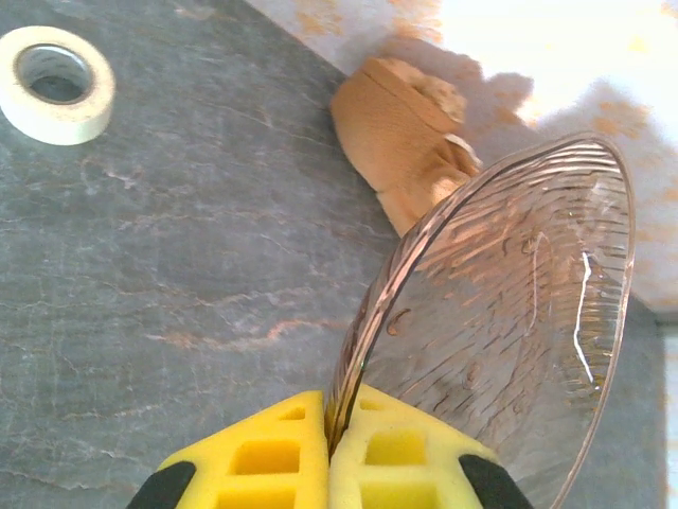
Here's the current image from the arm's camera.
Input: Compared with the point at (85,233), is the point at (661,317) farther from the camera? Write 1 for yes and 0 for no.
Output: 1
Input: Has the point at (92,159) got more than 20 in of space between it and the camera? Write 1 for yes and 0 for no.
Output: 0
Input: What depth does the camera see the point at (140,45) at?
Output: 13.2 in
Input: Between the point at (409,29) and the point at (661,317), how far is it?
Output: 27.1 in
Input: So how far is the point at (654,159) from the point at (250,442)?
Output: 20.6 in
